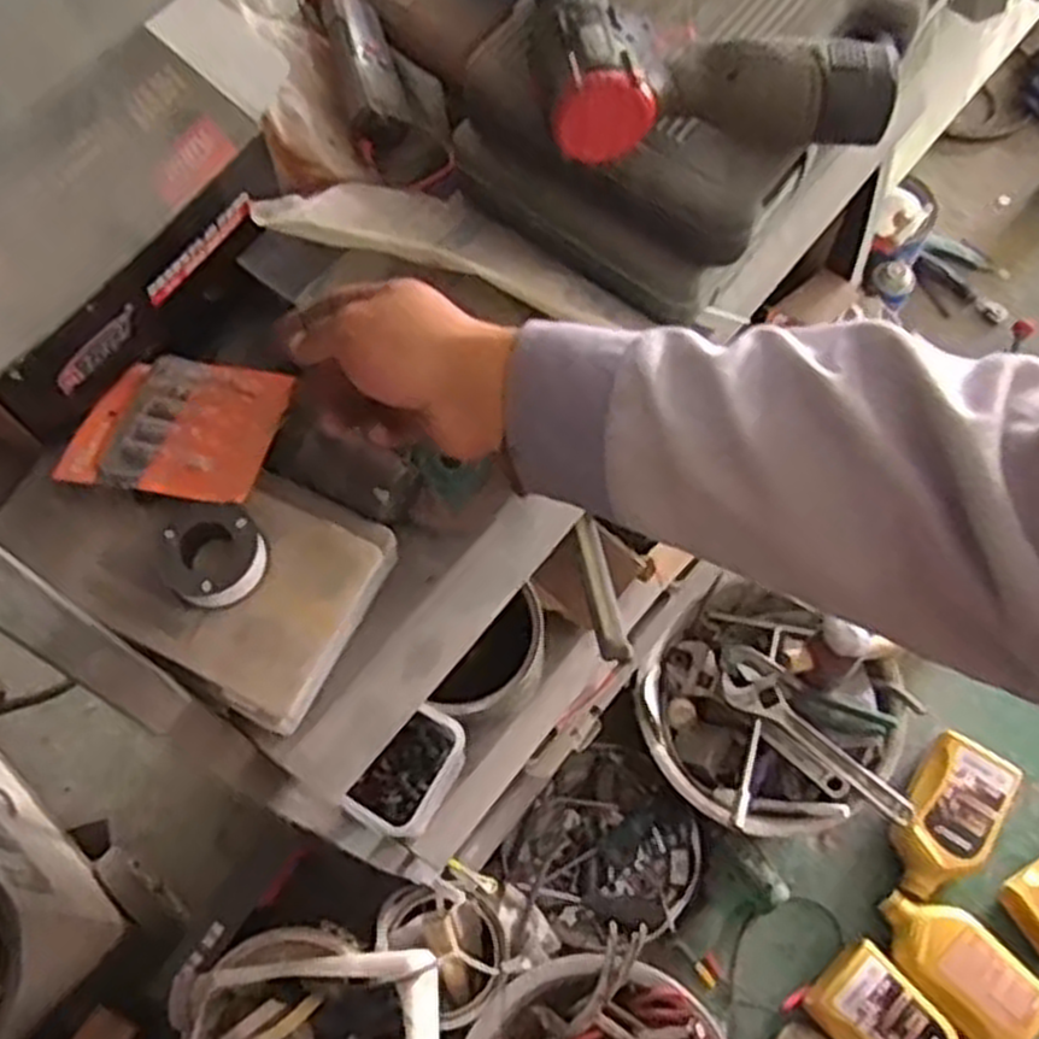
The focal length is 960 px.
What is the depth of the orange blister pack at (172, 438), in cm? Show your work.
Edges: (52, 476), (293, 378)
True span ~ 14.6 cm
Span in the image = sqrt((293 - 52)**2 + (476 - 378)**2) = 260 px
Distance = focal length * true span / span in the image = 960 * 14.6 / 260 = 53.9 cm
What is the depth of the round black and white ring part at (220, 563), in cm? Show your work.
Edges: (159, 556), (269, 556)
True span ~ 5.9 cm
Span in the image = 269 - 159 = 110 px
Distance = focal length * true span / span in the image = 960 * 5.9 / 110 = 51.5 cm
